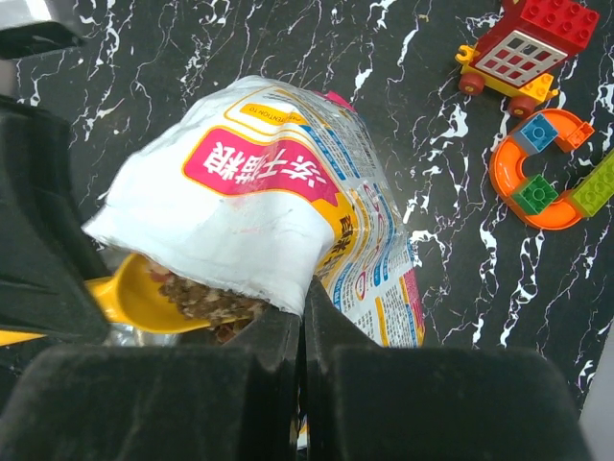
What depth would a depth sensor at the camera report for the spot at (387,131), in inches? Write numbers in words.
Seventeen inches
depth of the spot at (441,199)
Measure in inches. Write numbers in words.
Seventeen inches
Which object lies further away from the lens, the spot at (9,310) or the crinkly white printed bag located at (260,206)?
The spot at (9,310)
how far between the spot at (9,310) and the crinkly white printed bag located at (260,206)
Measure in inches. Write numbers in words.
Six inches
